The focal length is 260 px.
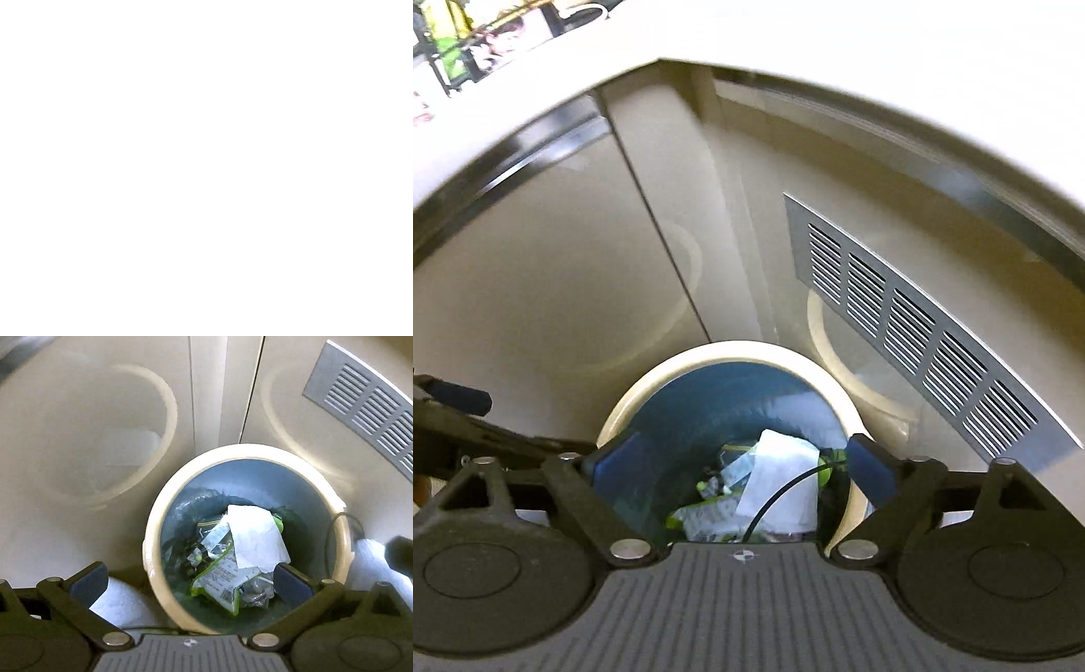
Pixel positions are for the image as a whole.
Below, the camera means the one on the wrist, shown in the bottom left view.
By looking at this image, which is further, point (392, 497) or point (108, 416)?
point (392, 497)

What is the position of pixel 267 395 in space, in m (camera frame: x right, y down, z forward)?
(0.081, -0.140, 0.304)

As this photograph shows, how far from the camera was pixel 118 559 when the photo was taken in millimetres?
392

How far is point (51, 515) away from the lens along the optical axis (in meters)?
0.192

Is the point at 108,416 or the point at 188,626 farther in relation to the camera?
the point at 188,626

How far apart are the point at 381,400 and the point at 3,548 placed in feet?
1.201

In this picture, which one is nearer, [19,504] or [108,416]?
[19,504]

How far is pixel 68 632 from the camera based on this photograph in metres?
0.056

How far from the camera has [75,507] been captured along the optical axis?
8.55 inches

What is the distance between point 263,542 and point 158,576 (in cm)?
24.0

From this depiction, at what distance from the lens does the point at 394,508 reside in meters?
0.293

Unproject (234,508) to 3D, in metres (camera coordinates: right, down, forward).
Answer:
(0.058, 0.011, 0.524)

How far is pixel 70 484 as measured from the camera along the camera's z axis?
19.4 centimetres

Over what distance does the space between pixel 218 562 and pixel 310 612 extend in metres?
0.406

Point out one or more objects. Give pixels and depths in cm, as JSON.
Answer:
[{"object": "white paper sheet", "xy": [258, 535], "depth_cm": 49.1}, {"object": "bin", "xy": [347, 535], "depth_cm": 32.8}]

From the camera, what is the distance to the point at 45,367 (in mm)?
108

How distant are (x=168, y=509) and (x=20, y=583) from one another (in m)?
0.214

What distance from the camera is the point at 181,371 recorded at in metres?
0.233
